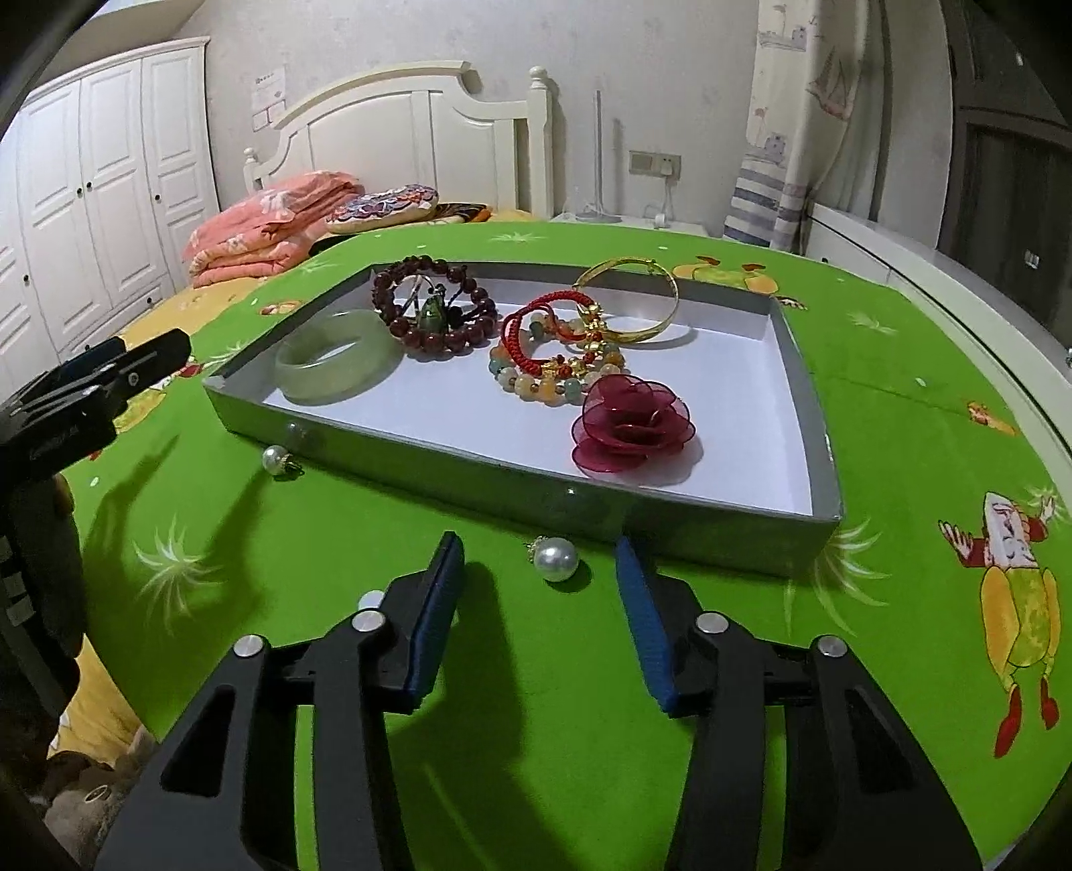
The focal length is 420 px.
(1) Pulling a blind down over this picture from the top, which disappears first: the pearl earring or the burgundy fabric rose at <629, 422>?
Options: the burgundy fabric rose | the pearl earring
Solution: the burgundy fabric rose
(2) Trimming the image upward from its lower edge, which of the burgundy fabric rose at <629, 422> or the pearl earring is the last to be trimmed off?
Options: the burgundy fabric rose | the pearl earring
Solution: the burgundy fabric rose
